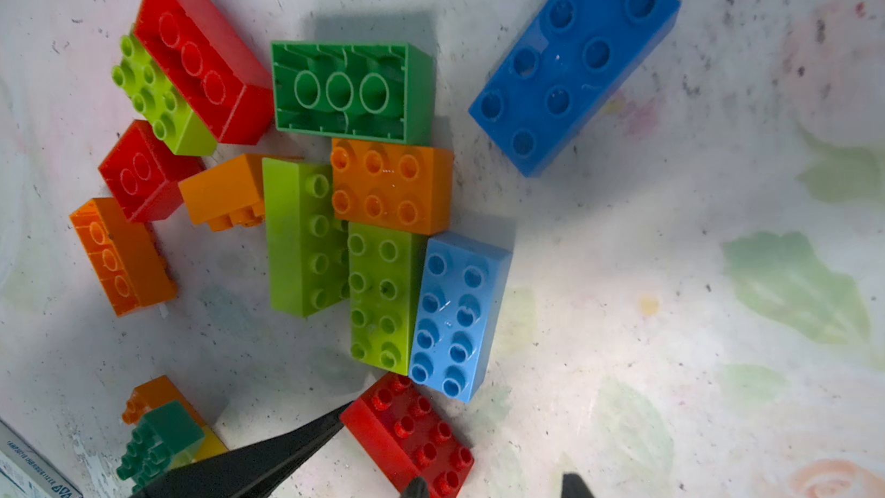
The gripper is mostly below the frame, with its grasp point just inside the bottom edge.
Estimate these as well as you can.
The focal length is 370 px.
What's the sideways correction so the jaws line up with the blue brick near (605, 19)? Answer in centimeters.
That's 3.6 centimetres to the right.
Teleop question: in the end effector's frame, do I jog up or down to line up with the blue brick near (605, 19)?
To aim directly at the blue brick near (605, 19), the end effector must shift, in its own frame, up.
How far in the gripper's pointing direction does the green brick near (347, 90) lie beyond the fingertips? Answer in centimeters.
That'd be 10.0 centimetres.
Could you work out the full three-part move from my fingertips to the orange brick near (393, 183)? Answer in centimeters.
3.9 centimetres to the left, 5.5 centimetres up and 8.6 centimetres forward in the gripper frame.
